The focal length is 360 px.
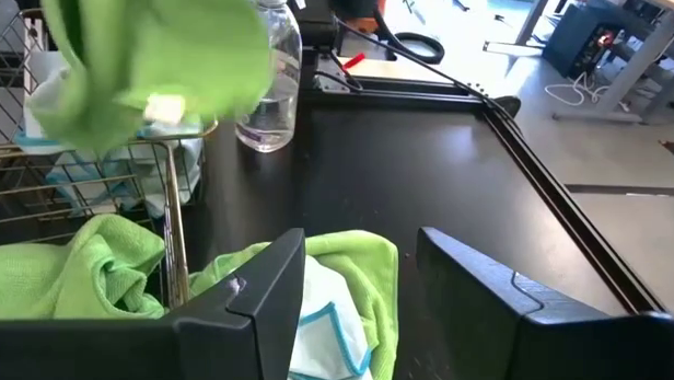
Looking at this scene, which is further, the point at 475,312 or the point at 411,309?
the point at 411,309

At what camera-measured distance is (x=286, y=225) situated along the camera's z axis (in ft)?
1.403

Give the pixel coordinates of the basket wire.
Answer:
(167,243)

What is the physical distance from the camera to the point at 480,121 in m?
0.679

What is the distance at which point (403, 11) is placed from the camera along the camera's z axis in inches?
147.88

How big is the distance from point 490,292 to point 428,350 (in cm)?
31.4

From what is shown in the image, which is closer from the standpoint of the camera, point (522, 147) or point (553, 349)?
point (553, 349)

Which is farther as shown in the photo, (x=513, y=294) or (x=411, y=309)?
(x=411, y=309)

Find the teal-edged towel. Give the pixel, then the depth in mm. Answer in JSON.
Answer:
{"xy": [321, 326], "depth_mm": 297}

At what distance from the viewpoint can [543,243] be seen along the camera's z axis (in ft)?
1.551

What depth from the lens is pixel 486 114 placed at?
697 millimetres

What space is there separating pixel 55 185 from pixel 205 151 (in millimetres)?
184

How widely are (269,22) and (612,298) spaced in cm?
51.8

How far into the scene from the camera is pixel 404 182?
1.694 feet

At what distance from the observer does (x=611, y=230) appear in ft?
5.896

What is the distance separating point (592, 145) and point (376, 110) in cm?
250.5

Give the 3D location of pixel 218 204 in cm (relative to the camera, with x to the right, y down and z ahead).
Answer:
(-14.4, 1.7, 43.4)

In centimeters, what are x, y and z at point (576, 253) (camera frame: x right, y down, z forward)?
(31.7, 8.4, 47.0)

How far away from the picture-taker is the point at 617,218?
6.139 feet
